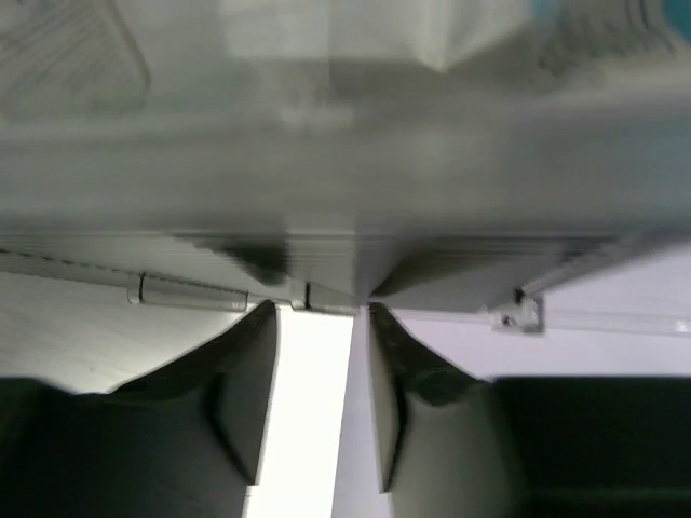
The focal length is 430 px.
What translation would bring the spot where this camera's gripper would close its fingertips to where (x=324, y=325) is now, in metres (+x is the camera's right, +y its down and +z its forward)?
(-0.010, 0.059, 0.367)

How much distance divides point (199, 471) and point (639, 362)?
2.411ft

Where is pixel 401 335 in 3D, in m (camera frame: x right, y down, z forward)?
(0.016, 0.018, 0.108)

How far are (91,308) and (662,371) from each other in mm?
734

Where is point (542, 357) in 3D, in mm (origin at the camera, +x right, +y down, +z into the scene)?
(319, 147, 655)

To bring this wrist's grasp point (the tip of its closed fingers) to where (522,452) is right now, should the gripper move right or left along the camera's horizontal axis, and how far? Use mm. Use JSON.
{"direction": "right", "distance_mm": 19}

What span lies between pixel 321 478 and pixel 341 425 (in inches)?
5.70

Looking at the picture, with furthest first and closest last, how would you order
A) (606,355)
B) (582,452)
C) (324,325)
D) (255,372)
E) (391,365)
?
(606,355) > (324,325) > (255,372) > (391,365) > (582,452)

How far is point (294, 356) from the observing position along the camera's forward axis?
1.358 feet

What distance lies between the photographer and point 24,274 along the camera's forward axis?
0.466 ft

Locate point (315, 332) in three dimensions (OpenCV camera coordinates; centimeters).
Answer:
(-2.5, 8.0, 48.5)

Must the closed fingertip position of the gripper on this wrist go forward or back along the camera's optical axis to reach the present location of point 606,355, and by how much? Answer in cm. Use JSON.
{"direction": "forward", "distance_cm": 48.6}

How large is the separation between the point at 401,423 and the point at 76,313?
5.89 inches

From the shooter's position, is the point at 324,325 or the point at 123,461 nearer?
the point at 123,461

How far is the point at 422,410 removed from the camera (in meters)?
0.052

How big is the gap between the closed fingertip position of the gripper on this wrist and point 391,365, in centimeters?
6.5

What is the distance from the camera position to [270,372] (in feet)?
0.431

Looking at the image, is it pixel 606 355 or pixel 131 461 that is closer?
pixel 131 461

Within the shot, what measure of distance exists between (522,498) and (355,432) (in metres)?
0.671

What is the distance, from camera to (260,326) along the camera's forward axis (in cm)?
11.7

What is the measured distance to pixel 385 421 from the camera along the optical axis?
8.8 cm

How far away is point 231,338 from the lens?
0.106m

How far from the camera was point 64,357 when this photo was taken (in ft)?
0.525

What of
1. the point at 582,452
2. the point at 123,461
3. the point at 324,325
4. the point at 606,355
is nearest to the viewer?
the point at 582,452

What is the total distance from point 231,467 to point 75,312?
0.374ft

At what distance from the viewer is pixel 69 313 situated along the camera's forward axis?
0.162 metres

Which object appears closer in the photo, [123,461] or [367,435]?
[123,461]
